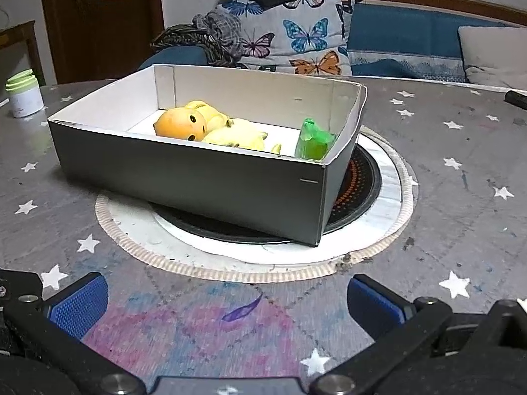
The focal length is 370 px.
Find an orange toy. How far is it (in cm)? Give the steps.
Pixel: (178, 121)
Edge pixels: (157, 120), (206, 127)
Apparent size = sqrt((206 - 157)^2 + (127 - 120)^2) = 49 px
True size: about 4.6 cm
Depth = focal length * true size / apparent size = 370 * 4.6 / 49 = 34.7 cm
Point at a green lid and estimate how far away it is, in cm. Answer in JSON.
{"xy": [24, 81], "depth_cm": 56.4}
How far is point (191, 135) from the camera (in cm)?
32.7
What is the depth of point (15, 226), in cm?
31.0
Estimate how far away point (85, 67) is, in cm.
242.9
